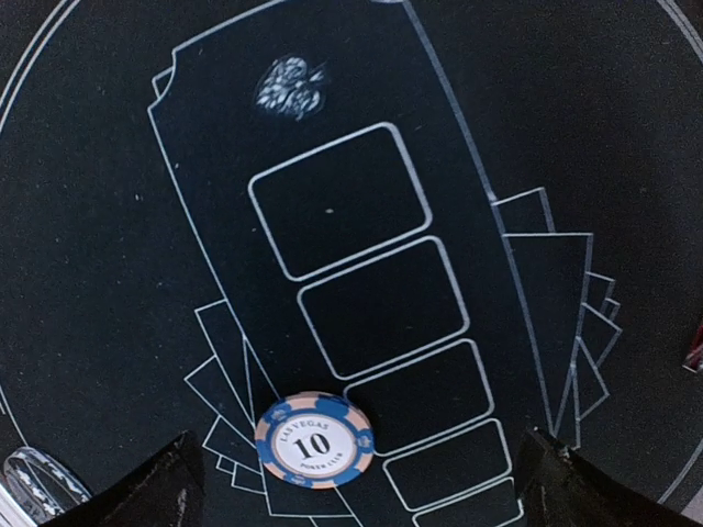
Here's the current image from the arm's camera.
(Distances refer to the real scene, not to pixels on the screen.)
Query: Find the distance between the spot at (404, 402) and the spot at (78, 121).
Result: Around 0.147 m
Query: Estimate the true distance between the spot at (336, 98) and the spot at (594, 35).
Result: Around 0.097 m
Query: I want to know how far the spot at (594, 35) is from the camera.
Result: Around 0.097 m
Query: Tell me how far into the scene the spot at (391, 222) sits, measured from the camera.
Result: Around 0.107 m
